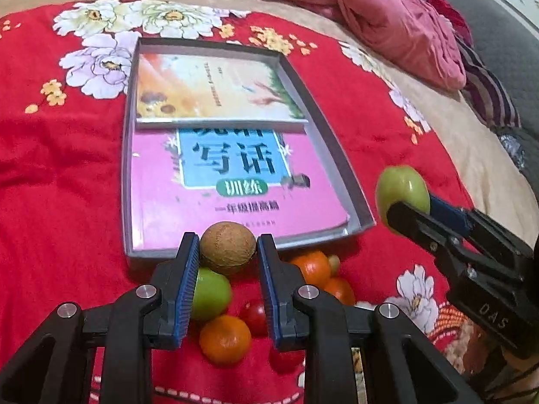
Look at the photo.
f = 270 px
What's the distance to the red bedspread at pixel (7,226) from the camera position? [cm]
I'd say 16.8 cm.

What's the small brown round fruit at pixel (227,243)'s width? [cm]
About 2.4 cm.

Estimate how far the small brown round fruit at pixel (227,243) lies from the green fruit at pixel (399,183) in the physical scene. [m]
It comes to 0.117 m.

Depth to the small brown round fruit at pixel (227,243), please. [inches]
Maybe 4.4 in.

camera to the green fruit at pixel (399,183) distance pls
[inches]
I'd estimate 5.7 in.

